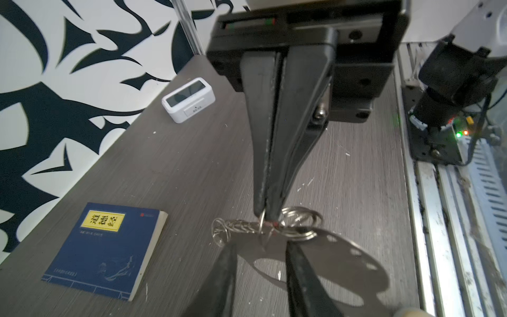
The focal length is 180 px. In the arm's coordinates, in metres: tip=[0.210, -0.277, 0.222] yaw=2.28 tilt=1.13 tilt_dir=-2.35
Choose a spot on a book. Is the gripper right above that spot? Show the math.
Book: pixel (101, 261)
Spot straight below the gripper: (285, 282)
Gap right in the picture ~ -0.315 m
Gap up in the picture ~ 0.035 m
Picture right, in the arm's axes = (cos(yaw), sin(yaw)) = (cos(2.28), sin(2.28)) = (-0.651, 0.759)
Picture up, in the arm's axes = (-sin(yaw), cos(yaw)) = (-0.759, -0.651)
Move = gap right * picture right + gap up * picture up = -0.315 * (-0.651, 0.759) + 0.035 * (-0.759, -0.651) = (0.178, -0.262) m
New position = tip + move = (0.210, -0.277) + (0.178, -0.262) = (0.388, -0.539) m
Length of the move = sqrt(0.178**2 + (-0.262)**2) = 0.317 m
Lined up (within 0.02 m)? 0.317 >= 0.02, so no
